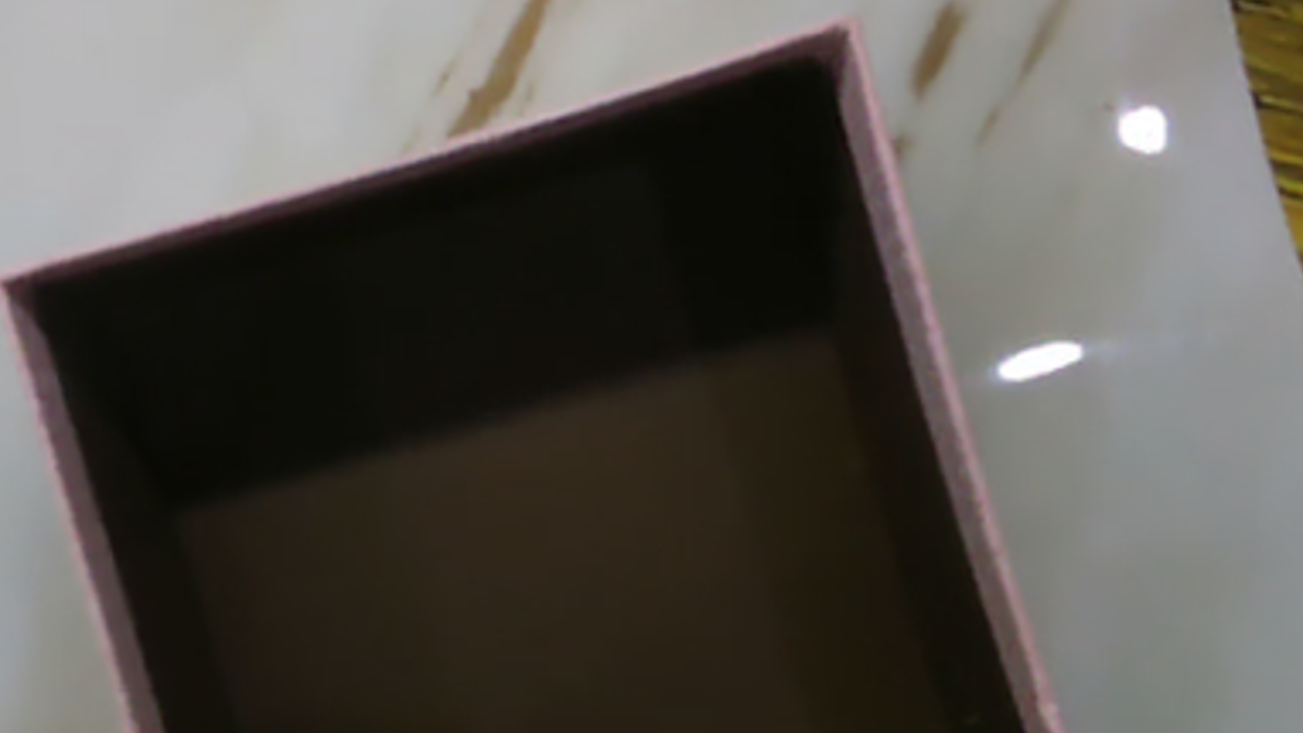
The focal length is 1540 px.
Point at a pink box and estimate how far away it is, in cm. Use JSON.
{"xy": [506, 417], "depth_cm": 31.5}
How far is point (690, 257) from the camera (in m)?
0.314
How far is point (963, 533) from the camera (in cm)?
25.7
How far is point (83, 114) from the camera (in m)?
0.317
